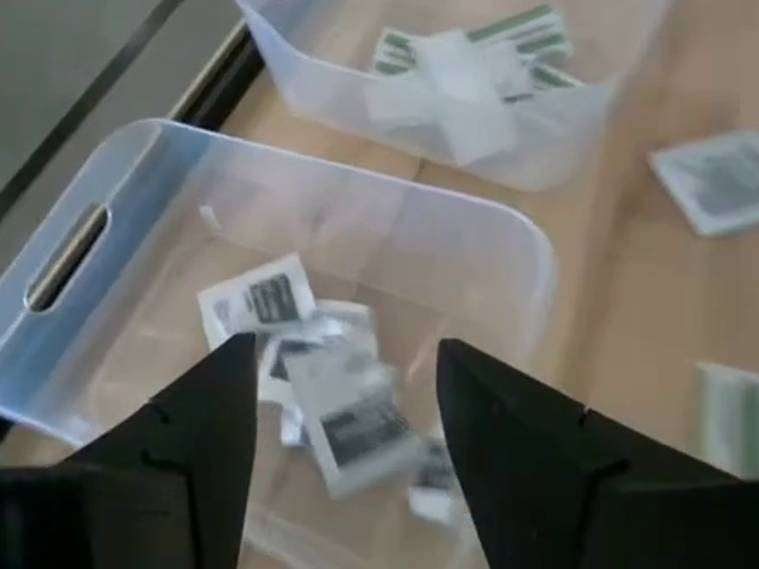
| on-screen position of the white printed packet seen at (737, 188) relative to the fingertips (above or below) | above |
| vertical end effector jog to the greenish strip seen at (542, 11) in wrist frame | 3.3 in up |
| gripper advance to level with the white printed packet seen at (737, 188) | 6.7 in |
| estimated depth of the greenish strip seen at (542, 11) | 12.8 in |
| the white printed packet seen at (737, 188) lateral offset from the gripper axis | 7.9 in right |
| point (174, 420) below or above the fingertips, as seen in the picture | below |
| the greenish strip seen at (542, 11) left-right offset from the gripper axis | 5.1 in right |
